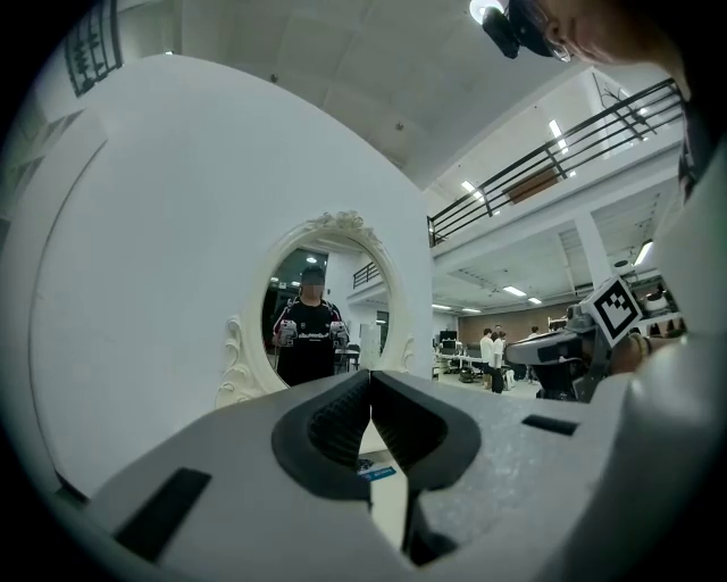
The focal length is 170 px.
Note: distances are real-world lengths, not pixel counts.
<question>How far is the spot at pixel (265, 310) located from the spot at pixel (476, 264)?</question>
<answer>335.5 cm.</answer>
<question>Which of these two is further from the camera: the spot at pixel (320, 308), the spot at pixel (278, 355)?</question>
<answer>The spot at pixel (320, 308).</answer>
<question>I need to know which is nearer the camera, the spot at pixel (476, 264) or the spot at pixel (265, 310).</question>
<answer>The spot at pixel (265, 310).</answer>
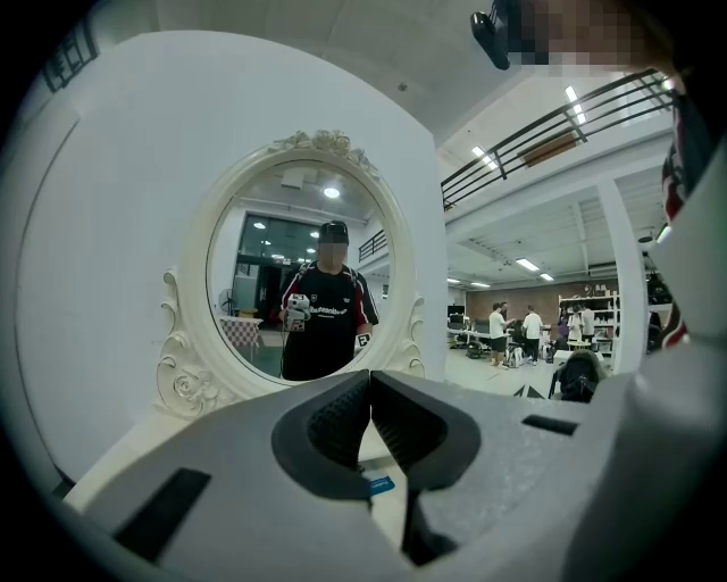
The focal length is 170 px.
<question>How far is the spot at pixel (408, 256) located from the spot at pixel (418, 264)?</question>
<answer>5.2 cm.</answer>
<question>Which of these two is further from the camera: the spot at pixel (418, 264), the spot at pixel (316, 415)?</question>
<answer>The spot at pixel (418, 264).</answer>
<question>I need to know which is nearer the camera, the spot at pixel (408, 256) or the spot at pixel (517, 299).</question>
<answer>The spot at pixel (408, 256).</answer>
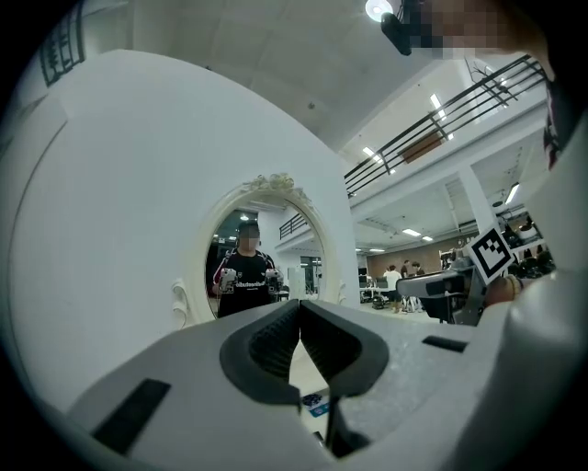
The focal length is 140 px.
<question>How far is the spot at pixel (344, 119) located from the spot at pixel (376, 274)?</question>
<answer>559.3 cm.</answer>
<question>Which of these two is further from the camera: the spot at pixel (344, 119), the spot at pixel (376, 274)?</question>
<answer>The spot at pixel (376, 274).</answer>
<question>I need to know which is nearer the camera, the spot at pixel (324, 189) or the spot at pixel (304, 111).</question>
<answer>The spot at pixel (324, 189).</answer>
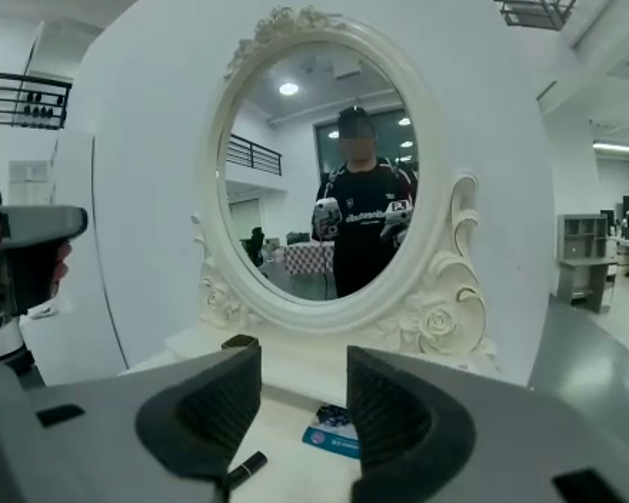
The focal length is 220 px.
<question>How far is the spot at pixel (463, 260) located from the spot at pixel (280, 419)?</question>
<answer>42.8 cm.</answer>
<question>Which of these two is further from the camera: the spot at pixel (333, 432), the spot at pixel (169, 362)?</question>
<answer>The spot at pixel (169, 362).</answer>
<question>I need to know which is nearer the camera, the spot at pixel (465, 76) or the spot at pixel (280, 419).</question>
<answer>The spot at pixel (465, 76).</answer>
